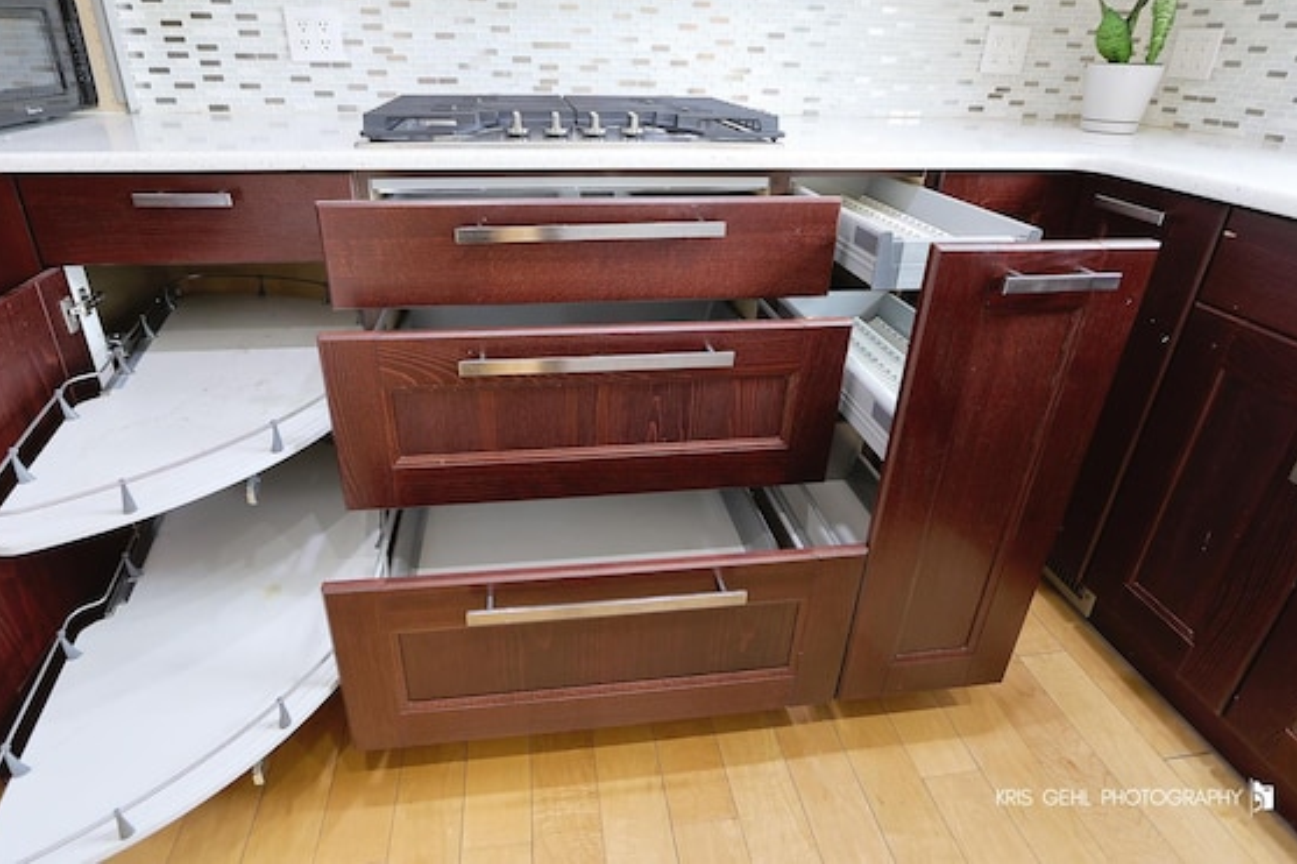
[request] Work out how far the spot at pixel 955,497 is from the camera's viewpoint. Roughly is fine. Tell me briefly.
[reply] The spot at pixel 955,497 sits about 1.3 m away.
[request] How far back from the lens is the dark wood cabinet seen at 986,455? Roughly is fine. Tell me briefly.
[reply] It's roughly 1.3 m from the lens.
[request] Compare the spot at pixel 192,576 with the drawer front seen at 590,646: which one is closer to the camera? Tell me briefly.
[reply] The drawer front seen at 590,646 is nearer.
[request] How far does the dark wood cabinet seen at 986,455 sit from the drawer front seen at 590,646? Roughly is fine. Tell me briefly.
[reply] It's about 0.6 m.
